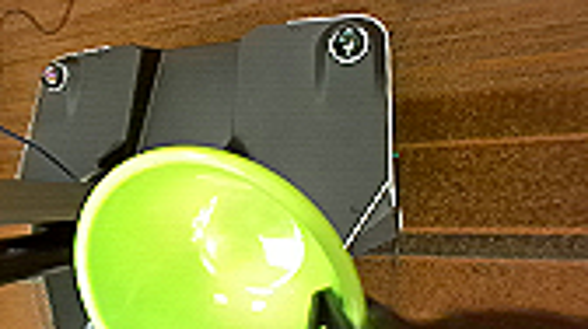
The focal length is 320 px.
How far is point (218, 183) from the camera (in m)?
0.144
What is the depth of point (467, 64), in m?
0.660
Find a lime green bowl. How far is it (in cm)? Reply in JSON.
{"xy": [211, 250], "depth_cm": 15.5}
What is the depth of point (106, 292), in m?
0.131
